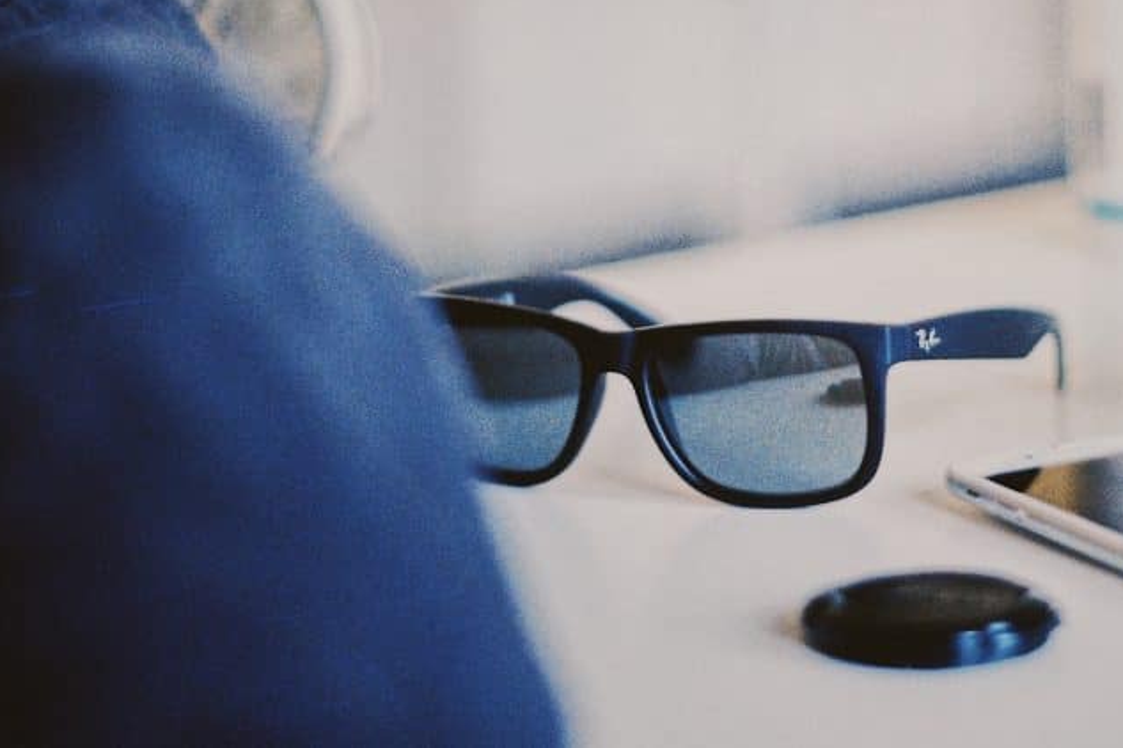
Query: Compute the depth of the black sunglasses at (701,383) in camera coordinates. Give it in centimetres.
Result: The depth is 74.2 centimeters.
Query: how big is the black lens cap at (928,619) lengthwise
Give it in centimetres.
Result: Probably 5.9 centimeters.
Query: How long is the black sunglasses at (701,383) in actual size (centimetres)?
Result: 16.4 centimeters end to end.
